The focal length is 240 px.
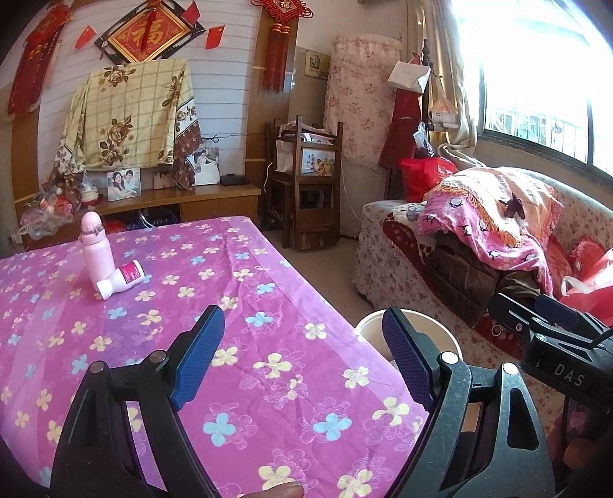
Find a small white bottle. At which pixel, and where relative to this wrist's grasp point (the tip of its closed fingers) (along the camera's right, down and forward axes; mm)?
(123, 282), offset (-361, 29, 238)

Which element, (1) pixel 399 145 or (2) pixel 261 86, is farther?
(2) pixel 261 86

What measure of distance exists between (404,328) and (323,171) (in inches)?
63.47

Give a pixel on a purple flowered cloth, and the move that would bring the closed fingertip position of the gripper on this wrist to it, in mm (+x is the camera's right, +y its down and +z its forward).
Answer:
(230, 268), offset (-166, 7, 389)

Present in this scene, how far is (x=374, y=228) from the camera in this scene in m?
1.00

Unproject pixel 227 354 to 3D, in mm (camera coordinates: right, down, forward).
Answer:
(-109, 149, 301)

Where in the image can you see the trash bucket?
(414, 318)

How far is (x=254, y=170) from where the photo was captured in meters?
1.78

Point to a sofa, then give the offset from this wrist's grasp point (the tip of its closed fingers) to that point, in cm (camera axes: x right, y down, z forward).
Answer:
(422, 268), offset (42.0, 3.0, 63.0)

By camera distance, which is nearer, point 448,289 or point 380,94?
point 448,289

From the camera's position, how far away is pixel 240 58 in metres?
1.31

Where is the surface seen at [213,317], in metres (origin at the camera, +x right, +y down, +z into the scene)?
(-0.043, 0.032, 0.104)

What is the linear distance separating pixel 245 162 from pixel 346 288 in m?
1.22

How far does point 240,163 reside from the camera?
1710mm

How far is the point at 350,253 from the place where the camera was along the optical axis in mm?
1671

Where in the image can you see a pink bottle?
(96, 249)

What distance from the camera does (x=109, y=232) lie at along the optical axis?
1.10 m

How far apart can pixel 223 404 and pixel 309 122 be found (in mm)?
2065

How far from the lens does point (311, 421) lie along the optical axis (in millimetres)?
220

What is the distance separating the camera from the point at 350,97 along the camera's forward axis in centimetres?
150.0

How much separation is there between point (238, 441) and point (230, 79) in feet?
6.46

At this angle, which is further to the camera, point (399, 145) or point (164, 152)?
point (399, 145)
